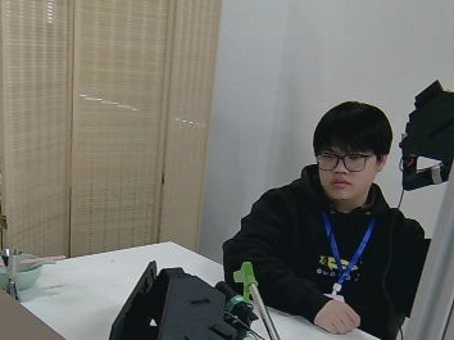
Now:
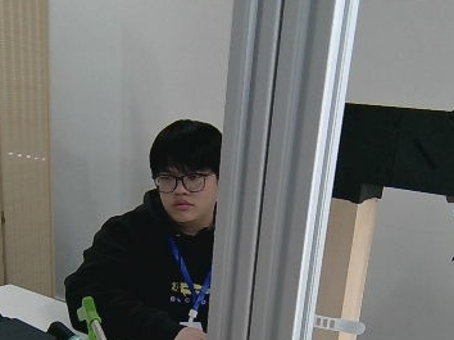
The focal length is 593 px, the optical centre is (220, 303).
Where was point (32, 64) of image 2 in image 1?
[204, 35]
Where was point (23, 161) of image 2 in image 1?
[186, 127]
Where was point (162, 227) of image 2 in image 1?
[317, 203]
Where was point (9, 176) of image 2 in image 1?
[172, 140]
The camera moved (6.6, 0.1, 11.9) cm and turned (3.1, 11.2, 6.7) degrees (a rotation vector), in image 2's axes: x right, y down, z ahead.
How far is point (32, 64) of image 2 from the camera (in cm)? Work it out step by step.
In image 1: (204, 35)
Lens distortion: small
Without the rotation = (204, 35) rotated by (-3.1, -11.2, -6.7) degrees = (58, 76)
Parallax in x = 58 − 32 = 26 px
Pixels from centre = 58 − 220 = -162 px
Depth = (focal length × move right − pixels from centre × move ahead) ÷ parallax = (593 × 6.6 − (-162) × 11.9) ÷ 26 = (3913.8 − (-1927.8)) ÷ 26 = 5841.6 ÷ 26 = 224.7 cm
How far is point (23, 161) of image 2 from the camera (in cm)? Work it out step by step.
In image 1: (186, 127)
Lens distortion: small
Without the rotation = (186, 127) rotated by (-3.1, -11.2, -6.7) degrees = (49, 168)
Parallax in x = 49 − 23 = 26 px
Pixels from centre = 49 − 220 = -171 px
Depth = (focal length × move right − pixels from centre × move ahead) ÷ parallax = (593 × 6.6 − (-171) × 11.9) ÷ 26 = (3913.8 − (-2034.9)) ÷ 26 = 5948.7 ÷ 26 = 228.8 cm
